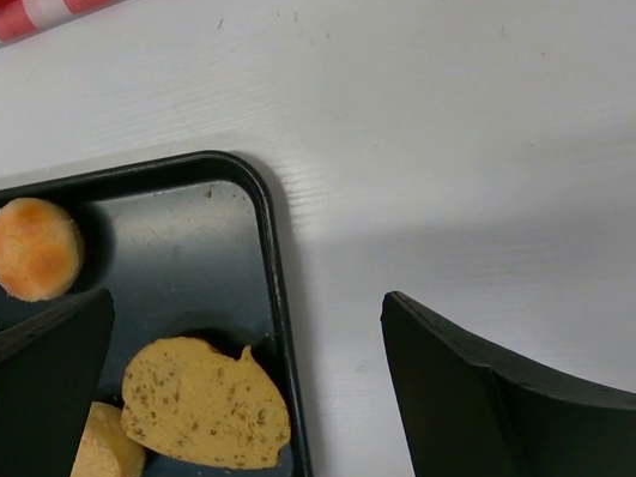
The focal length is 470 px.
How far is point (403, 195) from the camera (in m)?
0.270
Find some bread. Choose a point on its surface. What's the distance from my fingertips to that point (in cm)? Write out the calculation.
Where the fingertips would meet: at (244, 301), depth ≈ 14.9 cm
Bread: at (200, 406), depth ≈ 28.8 cm
Forward = object depth - fingertip depth = 28.8 - 14.9 = 13.9 cm
Right of the fingertips ≈ -3.3 cm
Down from the fingertips ≈ 8.3 cm
Total distance = sqrt(forward^2 + right^2 + down^2) = sqrt(13.9^2 + (-3.3)^2 + 8.3^2) = 16.5 cm
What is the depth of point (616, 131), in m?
0.241
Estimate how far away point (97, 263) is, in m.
0.323
